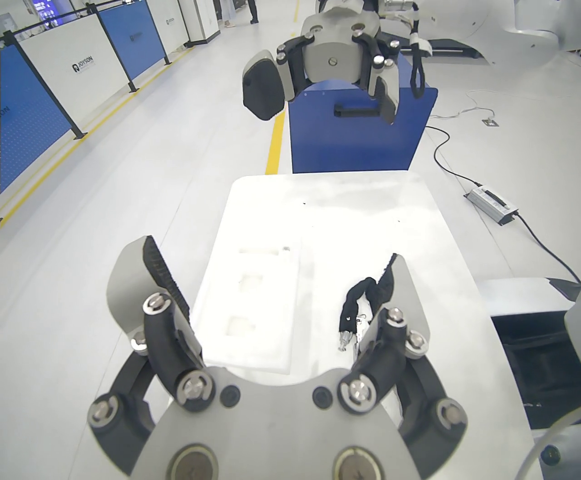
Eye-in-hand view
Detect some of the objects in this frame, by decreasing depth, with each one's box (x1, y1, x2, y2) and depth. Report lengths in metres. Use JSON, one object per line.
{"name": "white barrier panel", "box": [147, 0, 188, 54], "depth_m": 3.917}
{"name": "blue barrier panel", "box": [100, 0, 164, 80], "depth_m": 3.089}
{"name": "white barrier panel", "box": [21, 15, 128, 122], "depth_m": 2.349}
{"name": "silver power adapter", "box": [464, 185, 518, 225], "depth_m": 1.256}

